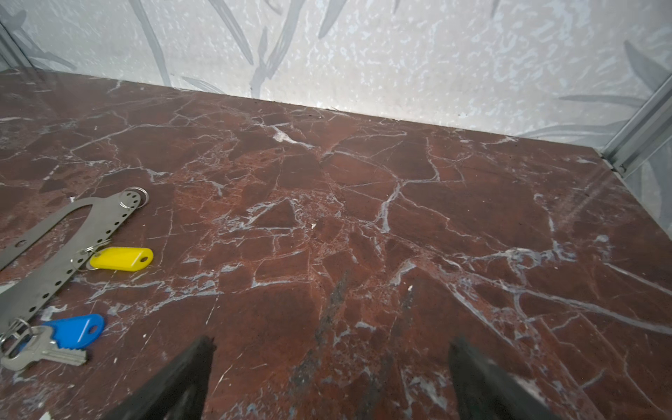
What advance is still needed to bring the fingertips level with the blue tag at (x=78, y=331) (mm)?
Around 54 mm.
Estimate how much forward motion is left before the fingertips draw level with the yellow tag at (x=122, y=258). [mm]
Around 104 mm.
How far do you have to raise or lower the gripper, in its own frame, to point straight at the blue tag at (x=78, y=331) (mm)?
58 mm down.
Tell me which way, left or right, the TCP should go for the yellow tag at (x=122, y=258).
Left.
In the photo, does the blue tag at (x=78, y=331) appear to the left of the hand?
Yes.
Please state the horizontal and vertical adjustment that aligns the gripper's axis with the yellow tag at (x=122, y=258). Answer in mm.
173 mm left and 37 mm down.
